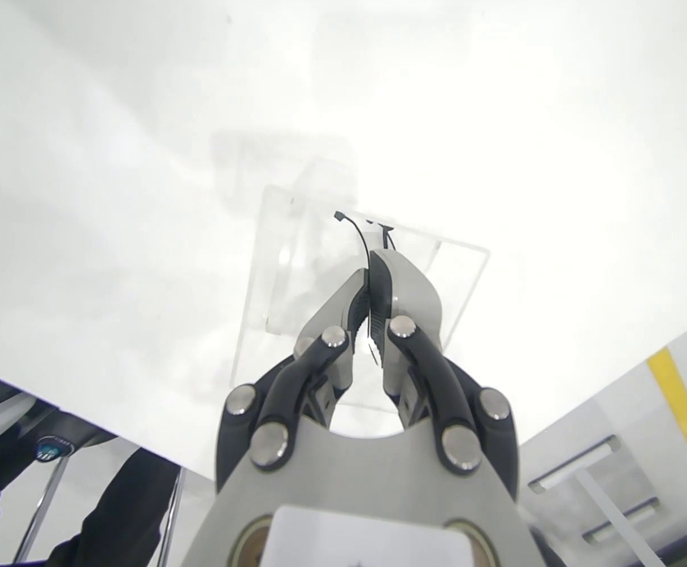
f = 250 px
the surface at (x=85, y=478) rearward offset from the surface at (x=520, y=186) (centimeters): 114.9
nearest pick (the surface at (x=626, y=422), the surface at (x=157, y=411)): surface at (x=157, y=411)
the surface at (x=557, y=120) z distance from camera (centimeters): 11.3
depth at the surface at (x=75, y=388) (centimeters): 17.4
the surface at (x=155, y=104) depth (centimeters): 11.5
